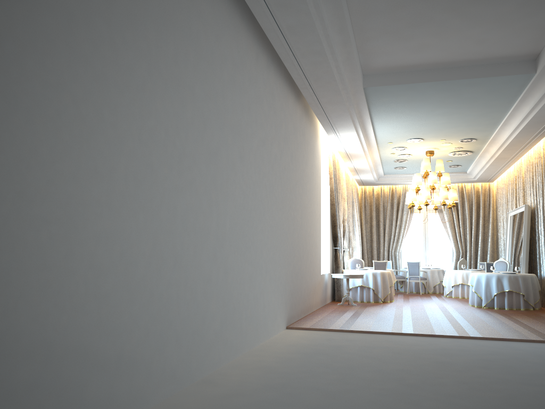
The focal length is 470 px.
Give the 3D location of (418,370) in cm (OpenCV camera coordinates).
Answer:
(156, 177, 505)

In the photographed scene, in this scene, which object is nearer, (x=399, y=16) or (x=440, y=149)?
(x=399, y=16)

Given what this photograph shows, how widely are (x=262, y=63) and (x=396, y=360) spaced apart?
4.36m

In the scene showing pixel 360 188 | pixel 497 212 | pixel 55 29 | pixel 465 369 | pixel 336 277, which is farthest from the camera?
pixel 360 188

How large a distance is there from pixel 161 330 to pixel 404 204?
15791 mm

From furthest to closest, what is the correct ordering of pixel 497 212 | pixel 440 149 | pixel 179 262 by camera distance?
1. pixel 497 212
2. pixel 440 149
3. pixel 179 262

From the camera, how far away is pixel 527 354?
19.6 feet

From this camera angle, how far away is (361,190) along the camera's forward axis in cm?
1899

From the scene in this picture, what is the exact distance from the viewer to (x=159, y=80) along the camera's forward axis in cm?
389

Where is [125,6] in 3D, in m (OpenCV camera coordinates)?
(-1.07, -1.44, 3.44)

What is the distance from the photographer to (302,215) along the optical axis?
30.4 feet

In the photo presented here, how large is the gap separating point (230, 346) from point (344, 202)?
1017 centimetres

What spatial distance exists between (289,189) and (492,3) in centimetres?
410

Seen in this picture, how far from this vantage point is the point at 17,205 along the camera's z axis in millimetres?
2437

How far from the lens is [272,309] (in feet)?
23.2

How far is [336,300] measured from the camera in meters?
12.7

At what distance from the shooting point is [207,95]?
486 cm

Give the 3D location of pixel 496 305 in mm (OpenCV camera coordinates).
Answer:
(5353, 2419, 11263)

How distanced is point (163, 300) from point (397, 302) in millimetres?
9870

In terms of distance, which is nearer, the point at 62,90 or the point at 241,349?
the point at 62,90

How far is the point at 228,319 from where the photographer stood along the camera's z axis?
5318 millimetres

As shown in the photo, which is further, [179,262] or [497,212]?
[497,212]

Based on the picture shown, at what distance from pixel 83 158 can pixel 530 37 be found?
23.2 feet
